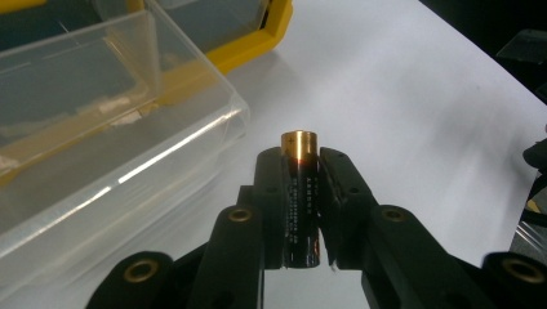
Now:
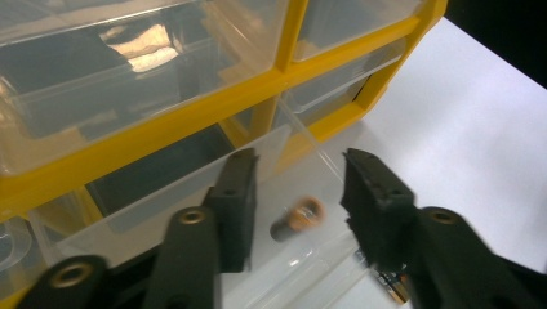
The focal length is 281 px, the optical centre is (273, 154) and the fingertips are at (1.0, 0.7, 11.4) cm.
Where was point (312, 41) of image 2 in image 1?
out of view
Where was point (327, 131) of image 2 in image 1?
[231, 57]
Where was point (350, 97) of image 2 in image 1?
[257, 23]
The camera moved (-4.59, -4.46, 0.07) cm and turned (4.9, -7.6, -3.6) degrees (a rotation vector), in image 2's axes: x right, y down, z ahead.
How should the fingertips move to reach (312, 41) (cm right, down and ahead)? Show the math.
Same point in image 1: out of view, so can't triangulate
Depth ~ 14.1 cm
Right of the camera = (x - centre x) * depth / focal length = (312 - 273) * 14.1 / 281 = 2.0 cm
Down from the camera = (y - centre y) * depth / focal length = (41 - 154) * 14.1 / 281 = -5.7 cm
From the fingertips = (right, down, depth) - fingertips = (2.0, -5.7, 14.1) - (1.0, 0.7, 11.4) = (1.0, -6.4, 2.7) cm
Would closing now pinch that exact spot? no
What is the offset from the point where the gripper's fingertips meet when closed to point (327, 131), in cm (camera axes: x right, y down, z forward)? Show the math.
Same point in image 1: (231, 57)
Lens distortion: small
Corrected for the turn = (231, 57) rotated by (-4.9, 7.6, 3.6) degrees = (274, 83)
Disparity in x = 274 - 327 = -53 px
Pixels from centre = 274 - 273 = 1 px
Depth = (focal length * move right - pixels from centre * move ahead) / disparity = (281 * (-4.59) - 1 * 0.07) / (-53) = (-1289.79 - 0.07) / (-53) = -1289.86 / (-53) = 24.3 cm
Right of the camera = (x - centre x) * depth / focal length = (327 - 273) * 24.3 / 281 = 4.7 cm
Down from the camera = (y - centre y) * depth / focal length = (131 - 154) * 24.3 / 281 = -2.0 cm
From the fingertips = (right, down, depth) - fingertips = (4.7, -2.0, 24.3) - (1.0, 0.7, 11.4) = (3.7, -2.7, 12.9) cm
Would closing now pinch that exact spot? no
